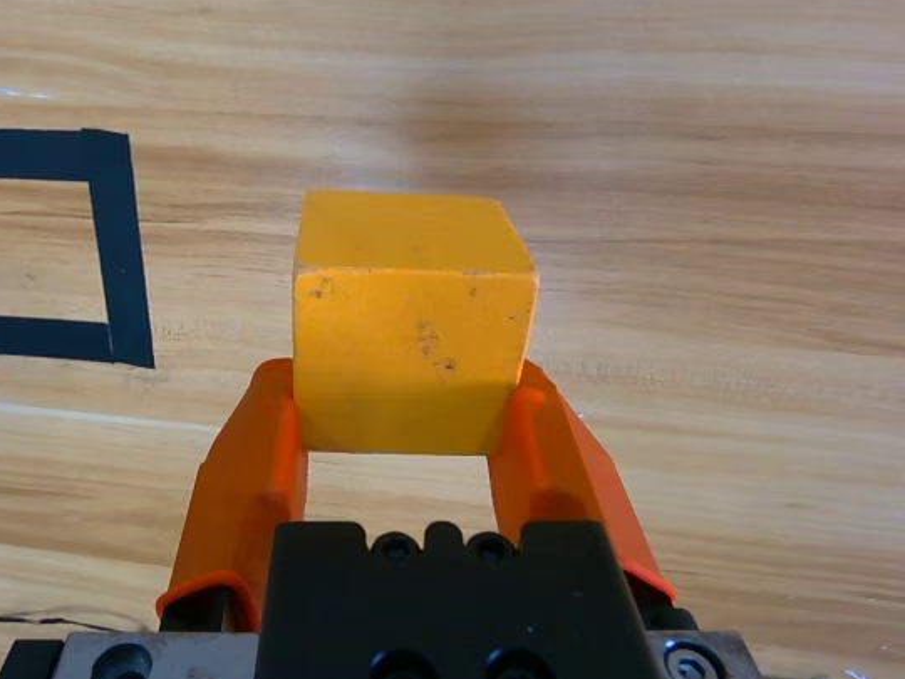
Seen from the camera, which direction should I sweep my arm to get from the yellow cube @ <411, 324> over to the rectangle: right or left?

left

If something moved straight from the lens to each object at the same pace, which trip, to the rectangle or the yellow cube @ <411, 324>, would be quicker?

the yellow cube

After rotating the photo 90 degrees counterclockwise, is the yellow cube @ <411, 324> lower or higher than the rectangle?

higher

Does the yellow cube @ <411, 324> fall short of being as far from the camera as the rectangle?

yes

